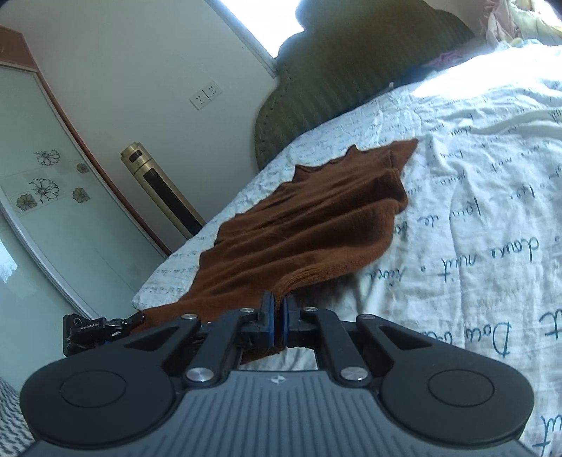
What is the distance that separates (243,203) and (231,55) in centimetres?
104.4

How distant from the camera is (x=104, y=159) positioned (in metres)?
1.277

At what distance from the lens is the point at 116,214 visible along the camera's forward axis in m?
1.236

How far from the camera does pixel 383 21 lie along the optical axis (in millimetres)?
1176

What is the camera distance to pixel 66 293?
2.140ft

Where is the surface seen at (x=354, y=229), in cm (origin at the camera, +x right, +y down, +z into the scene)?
(8.5, -0.6, 28.4)

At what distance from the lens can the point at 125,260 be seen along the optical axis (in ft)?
3.593

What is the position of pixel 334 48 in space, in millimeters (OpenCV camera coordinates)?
(333, -1083, 1221)

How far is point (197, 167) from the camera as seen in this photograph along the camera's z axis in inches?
54.93

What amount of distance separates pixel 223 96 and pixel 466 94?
48.40 inches

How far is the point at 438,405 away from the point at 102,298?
1.059 metres

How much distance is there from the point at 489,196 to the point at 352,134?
558 millimetres

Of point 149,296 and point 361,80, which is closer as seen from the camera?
point 149,296

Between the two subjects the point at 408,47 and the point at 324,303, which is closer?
the point at 324,303

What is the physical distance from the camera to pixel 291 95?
4.239ft

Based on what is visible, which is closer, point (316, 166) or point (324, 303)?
point (324, 303)

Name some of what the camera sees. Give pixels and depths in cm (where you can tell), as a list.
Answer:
- brown knitted garment (306,225)
- bed (474,218): 19.1 cm

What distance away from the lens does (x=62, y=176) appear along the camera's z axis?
93.8cm
